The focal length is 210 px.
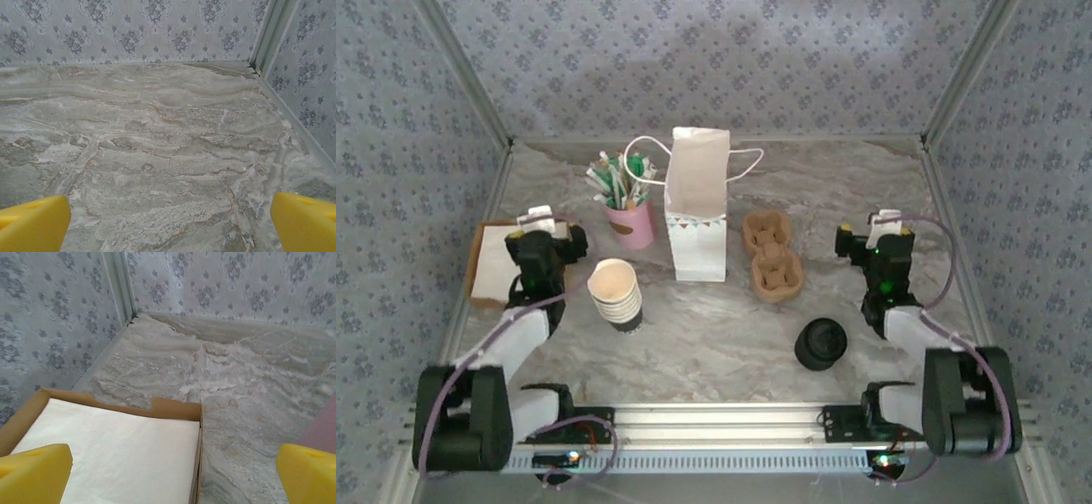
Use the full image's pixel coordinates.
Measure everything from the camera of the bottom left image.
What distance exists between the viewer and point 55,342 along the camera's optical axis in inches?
13.74

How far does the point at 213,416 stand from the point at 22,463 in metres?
0.238

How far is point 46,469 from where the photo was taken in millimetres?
77

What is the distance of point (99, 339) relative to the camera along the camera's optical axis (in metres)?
0.465

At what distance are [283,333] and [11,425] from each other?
46.2cm

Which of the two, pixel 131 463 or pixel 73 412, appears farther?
pixel 73 412

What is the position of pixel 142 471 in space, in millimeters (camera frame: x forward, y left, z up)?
(199, 27, -90)

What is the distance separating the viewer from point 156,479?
19.1 cm

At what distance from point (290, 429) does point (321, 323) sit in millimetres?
300

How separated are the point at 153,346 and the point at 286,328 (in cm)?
27.2

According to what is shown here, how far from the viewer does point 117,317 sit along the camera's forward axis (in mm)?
521

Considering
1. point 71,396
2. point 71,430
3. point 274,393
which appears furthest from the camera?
point 274,393

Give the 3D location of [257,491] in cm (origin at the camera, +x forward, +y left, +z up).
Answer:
(21.2, -9.0, -11.7)

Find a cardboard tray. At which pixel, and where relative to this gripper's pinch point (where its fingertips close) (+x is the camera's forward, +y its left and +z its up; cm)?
(176, 407), offset (14.4, -0.6, 0.1)

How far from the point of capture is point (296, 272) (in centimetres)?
38.2

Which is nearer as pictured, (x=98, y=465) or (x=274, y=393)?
(x=98, y=465)

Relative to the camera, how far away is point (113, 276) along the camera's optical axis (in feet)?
1.519

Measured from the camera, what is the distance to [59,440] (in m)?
0.235
